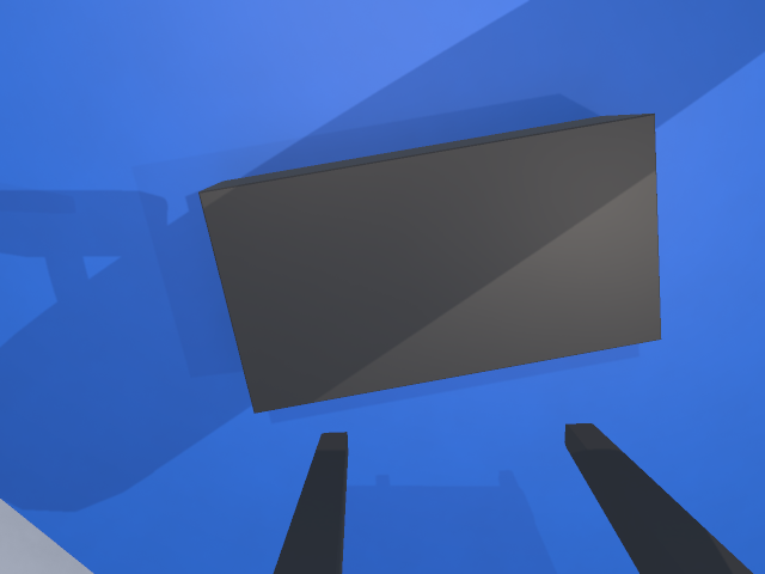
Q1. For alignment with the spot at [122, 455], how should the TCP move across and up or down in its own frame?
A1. 0.197 m left, 0.147 m down

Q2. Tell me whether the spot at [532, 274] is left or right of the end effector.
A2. right

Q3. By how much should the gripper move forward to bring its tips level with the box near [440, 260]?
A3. 0.183 m

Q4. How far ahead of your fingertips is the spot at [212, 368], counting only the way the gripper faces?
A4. 0.244 m

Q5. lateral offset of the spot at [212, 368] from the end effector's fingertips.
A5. 0.130 m left

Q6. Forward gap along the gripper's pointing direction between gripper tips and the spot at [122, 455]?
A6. 0.242 m

